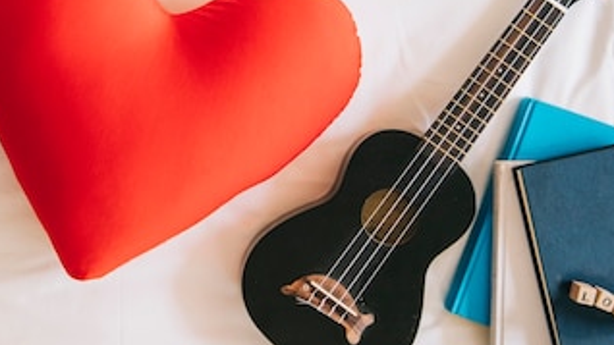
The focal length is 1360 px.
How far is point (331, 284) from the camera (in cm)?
122.8
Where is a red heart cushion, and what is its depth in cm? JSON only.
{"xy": [139, 81], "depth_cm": 115.4}
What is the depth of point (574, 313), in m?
1.219
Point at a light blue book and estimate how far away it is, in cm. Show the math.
Position in the image: (524, 145)
Edge pixels: (446, 307), (574, 112)
Size in pixels = sqrt((574 - 446)^2 + (307 - 112)^2) = 233 px
Actual size ≈ 21.1 cm
Distance from the camera = focal length * actual size / size in pixels = 1360 * 21.1 / 233 = 123.2 cm
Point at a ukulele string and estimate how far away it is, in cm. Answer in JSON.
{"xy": [439, 153], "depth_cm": 123.0}
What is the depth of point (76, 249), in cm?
117.2
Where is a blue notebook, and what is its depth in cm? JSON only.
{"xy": [609, 255], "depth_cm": 122.2}
